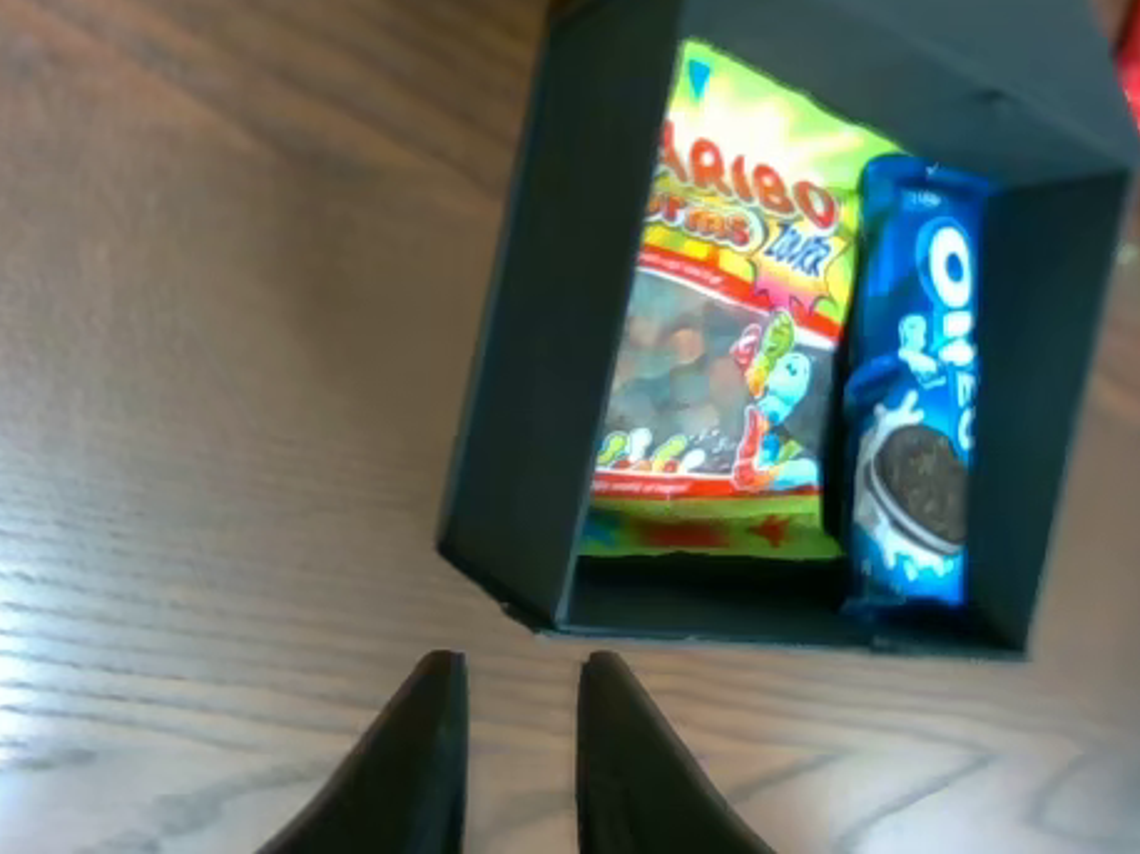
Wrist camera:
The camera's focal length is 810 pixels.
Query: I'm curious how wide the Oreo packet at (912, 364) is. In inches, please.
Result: 1.8 in
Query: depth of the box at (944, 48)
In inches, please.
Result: 9.3 in
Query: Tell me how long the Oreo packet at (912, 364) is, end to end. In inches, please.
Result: 6.5 in
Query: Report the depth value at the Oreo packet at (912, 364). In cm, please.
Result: 29.8 cm
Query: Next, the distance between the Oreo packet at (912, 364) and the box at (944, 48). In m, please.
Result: 0.111 m
